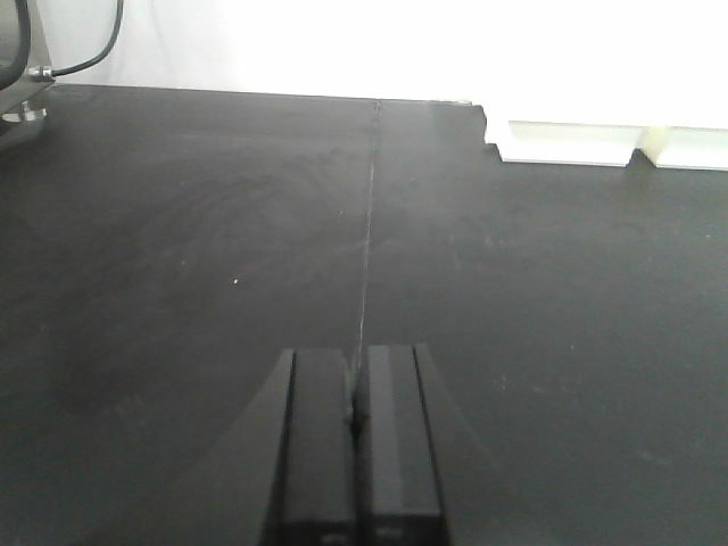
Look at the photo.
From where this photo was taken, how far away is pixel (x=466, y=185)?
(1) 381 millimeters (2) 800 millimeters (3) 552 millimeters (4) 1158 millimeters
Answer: (3) 552 millimeters
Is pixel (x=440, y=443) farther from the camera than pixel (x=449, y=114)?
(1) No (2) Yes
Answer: (1) No
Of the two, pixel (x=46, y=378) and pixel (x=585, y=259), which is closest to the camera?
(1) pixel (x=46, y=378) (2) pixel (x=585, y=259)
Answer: (1) pixel (x=46, y=378)
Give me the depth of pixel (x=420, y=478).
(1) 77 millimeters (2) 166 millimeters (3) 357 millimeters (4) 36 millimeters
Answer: (1) 77 millimeters
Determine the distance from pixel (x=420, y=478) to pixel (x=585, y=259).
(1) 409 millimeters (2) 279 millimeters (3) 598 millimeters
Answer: (1) 409 millimeters
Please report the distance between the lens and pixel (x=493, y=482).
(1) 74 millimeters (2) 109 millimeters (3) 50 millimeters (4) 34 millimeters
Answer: (1) 74 millimeters
